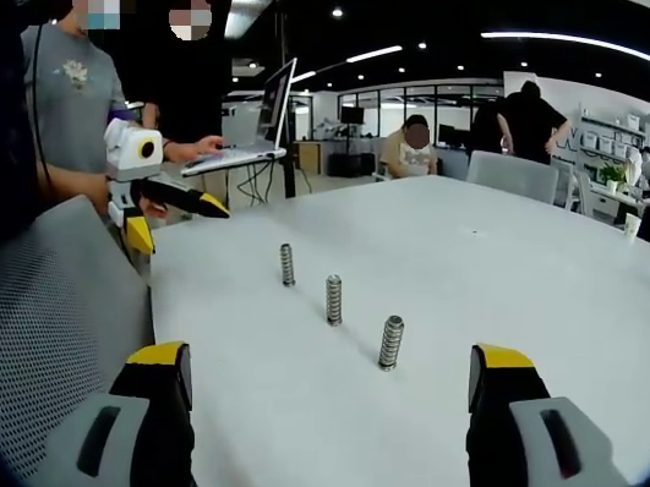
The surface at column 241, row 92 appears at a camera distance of 4847 mm.
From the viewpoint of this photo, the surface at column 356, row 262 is 404 mm away.
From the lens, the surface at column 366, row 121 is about 5335 mm away.
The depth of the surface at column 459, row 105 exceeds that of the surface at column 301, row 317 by 4208 mm.
